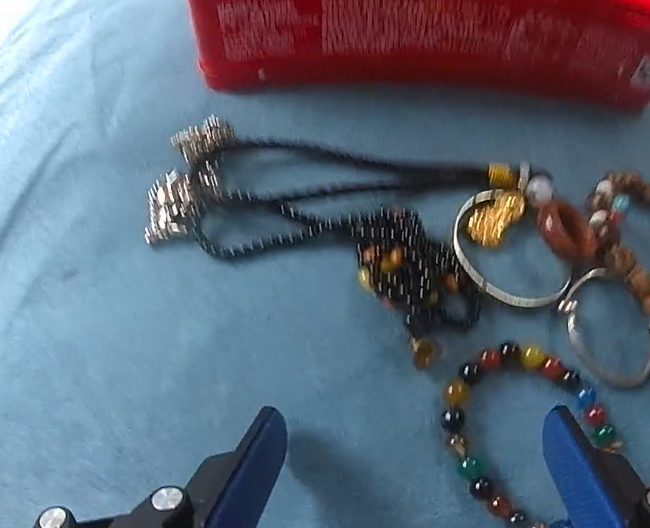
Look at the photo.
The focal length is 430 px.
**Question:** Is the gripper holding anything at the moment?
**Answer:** No, it isn't holding anything.

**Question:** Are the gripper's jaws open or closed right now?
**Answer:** The jaws are open, with a wide gap between them.

**Question:** Camera-to-spot near [432, 29] range?
**Answer:** Around 164 millimeters.

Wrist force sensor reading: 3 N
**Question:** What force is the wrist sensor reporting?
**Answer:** The wrist force sensor reports 3 N.

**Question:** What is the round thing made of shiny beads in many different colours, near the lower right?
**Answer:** It looks like a beaded bracelet.

